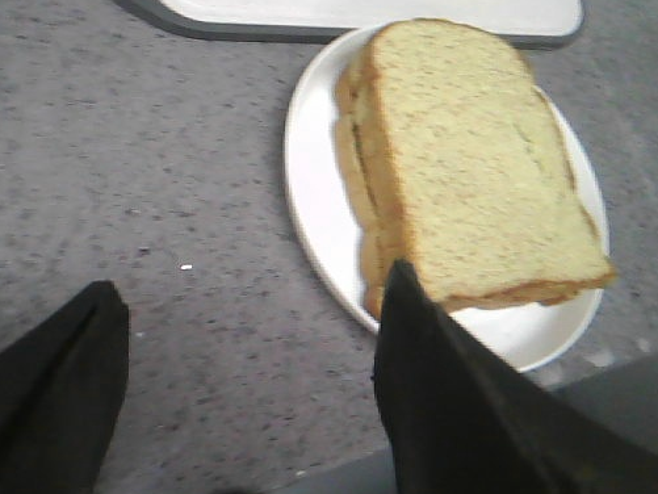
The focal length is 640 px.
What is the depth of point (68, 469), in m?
0.092
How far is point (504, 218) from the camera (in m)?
0.280
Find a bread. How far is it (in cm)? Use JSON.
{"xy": [453, 159], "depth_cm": 28.2}
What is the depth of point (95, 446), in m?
0.103
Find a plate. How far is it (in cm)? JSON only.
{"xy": [528, 334], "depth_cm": 30.2}
